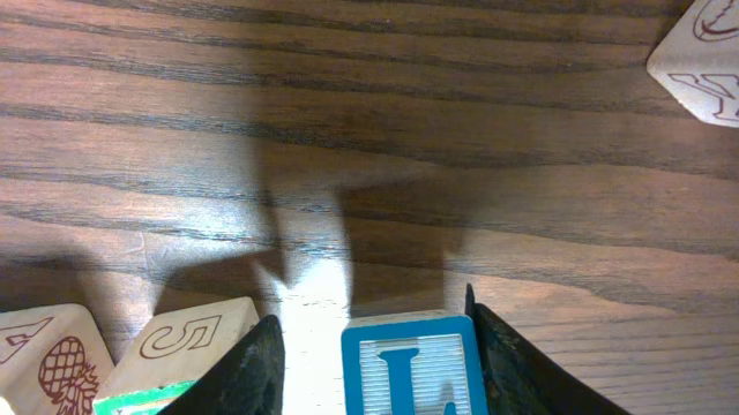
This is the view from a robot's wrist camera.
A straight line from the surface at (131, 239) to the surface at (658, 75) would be 5.7 inches long.
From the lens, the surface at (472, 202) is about 4.2 inches away.
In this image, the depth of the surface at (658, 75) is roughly 3.8 inches.
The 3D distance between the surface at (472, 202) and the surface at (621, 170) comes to 1.8 inches.
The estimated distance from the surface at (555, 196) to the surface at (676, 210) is 1.6 inches.
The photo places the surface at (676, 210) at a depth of 4.5 inches.
